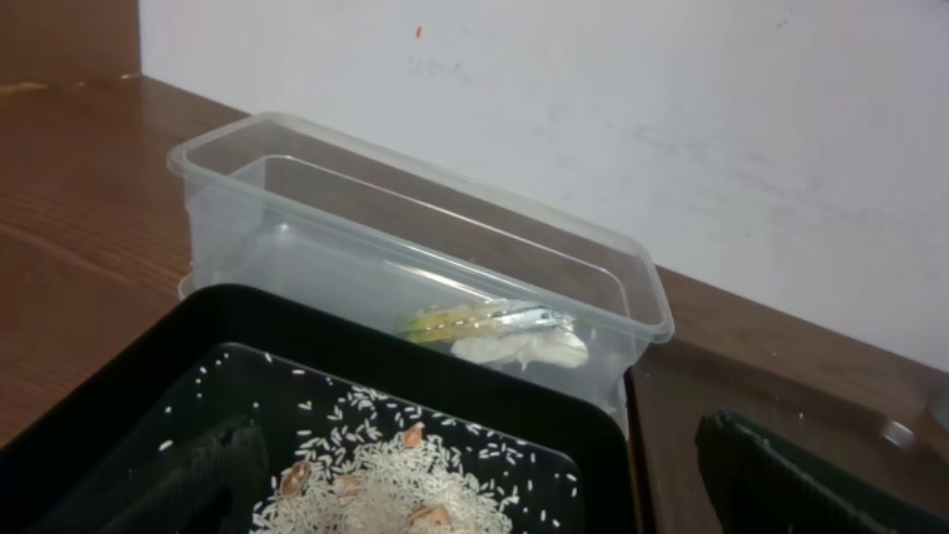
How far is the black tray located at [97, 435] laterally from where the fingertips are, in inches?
left by 6.7 inches

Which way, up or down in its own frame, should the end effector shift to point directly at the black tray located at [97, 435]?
down

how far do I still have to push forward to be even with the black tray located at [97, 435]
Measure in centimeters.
8.8 centimeters

